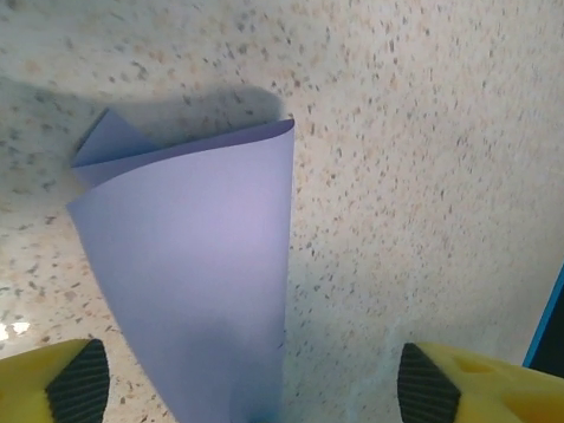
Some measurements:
How far from the camera would you say the sheet at (x=200, y=290) is (cm)? Just the number.
15.6
More than 19 cm between the camera and point (x=98, y=349)?
no
distance from camera to point (x=125, y=196) (cm)? Just the number.
12.4
If I'm looking through this camera, how far away is point (x=26, y=41) (cm)? Just the number.
10.1
Find the difference in distance from the camera, point (x=552, y=321) versus point (x=422, y=143). Use cm. Just the number.
42.1
Give the depth of point (x=86, y=325) relative to the camera. Use cm. Just the number.
13.8
